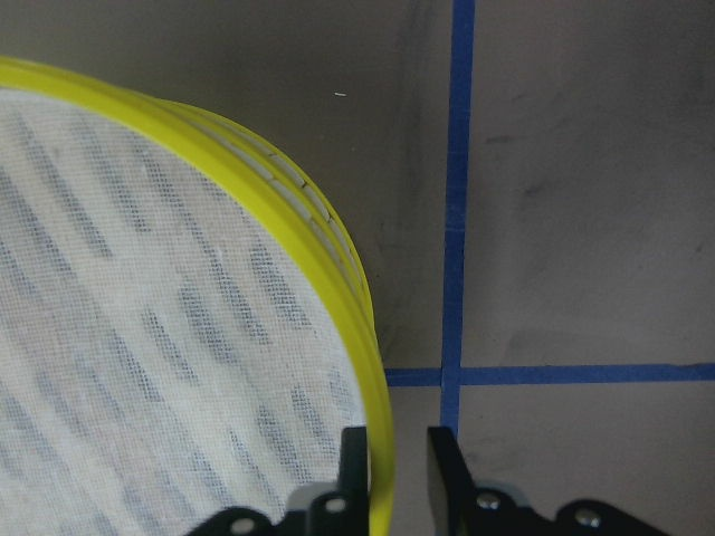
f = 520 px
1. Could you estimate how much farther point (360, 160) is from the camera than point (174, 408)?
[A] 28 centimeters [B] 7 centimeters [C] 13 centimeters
[B]
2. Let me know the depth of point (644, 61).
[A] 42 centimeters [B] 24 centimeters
[B]
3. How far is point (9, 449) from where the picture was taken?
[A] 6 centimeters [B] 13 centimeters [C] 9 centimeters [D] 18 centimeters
[D]
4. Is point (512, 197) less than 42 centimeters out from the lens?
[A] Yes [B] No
[A]
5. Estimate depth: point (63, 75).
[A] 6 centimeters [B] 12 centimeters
[B]
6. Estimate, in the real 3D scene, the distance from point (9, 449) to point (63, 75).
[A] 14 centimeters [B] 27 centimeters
[A]
